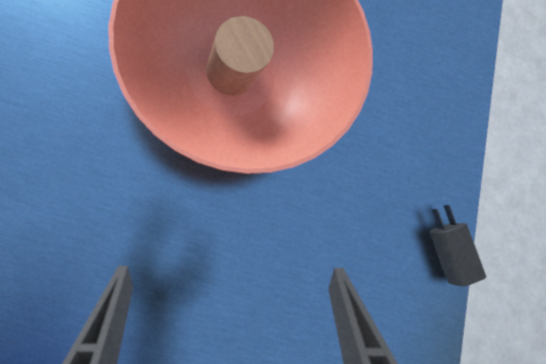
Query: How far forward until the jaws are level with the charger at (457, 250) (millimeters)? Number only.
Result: 132
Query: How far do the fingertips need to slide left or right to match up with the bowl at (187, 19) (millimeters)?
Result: left by 38
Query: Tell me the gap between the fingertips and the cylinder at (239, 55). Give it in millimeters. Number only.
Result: 189
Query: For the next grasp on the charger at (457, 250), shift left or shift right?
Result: right
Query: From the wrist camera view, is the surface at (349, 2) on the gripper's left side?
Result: no
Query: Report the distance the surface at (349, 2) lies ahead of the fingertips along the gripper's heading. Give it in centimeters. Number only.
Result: 23.3
